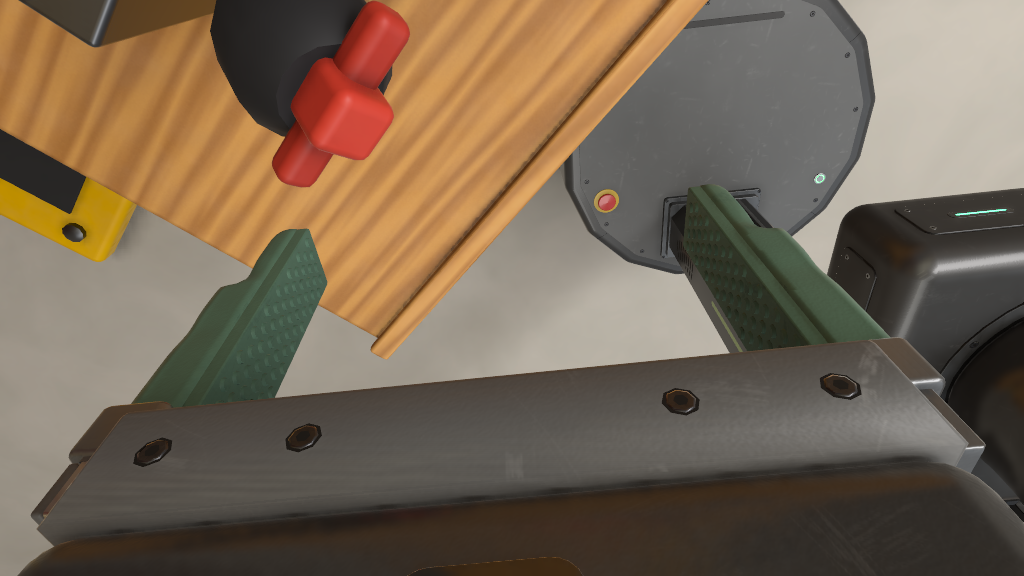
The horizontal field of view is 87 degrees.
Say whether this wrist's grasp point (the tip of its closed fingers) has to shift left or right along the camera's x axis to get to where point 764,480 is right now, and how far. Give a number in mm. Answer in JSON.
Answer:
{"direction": "right", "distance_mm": 32}

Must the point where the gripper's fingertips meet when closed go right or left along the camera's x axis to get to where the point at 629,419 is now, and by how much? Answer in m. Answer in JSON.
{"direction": "right", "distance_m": 0.019}

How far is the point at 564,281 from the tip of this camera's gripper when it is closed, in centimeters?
126.3

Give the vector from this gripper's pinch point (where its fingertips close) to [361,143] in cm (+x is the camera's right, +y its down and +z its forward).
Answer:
(-5.0, -3.6, 2.8)

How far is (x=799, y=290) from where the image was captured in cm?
10.8

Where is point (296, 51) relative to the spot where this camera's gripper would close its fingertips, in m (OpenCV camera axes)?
(-0.067, -0.062, 0.014)

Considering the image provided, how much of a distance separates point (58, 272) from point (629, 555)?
173.5 cm

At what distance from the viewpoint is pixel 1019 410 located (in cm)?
33.6

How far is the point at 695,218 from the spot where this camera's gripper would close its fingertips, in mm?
56

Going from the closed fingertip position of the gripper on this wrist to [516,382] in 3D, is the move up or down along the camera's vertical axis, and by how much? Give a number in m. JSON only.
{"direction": "down", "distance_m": 0.029}

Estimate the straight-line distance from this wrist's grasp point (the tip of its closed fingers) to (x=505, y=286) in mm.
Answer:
1257

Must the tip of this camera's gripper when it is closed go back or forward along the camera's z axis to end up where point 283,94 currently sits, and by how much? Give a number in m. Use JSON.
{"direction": "forward", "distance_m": 0.021}

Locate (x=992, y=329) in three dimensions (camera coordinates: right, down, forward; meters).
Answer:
(0.320, 0.028, 0.359)

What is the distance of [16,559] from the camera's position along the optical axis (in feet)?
6.63

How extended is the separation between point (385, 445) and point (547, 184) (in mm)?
1229

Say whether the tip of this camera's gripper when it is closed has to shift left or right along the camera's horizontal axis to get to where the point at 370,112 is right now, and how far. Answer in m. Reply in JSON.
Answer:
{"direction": "left", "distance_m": 0.044}

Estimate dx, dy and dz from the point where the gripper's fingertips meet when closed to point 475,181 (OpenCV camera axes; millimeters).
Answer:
(-28, -77, 305)

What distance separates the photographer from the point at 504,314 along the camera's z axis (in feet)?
4.83

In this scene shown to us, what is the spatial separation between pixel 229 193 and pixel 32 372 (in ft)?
5.16

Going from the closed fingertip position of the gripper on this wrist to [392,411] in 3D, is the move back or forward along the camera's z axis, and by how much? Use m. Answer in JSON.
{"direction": "back", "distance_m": 0.088}
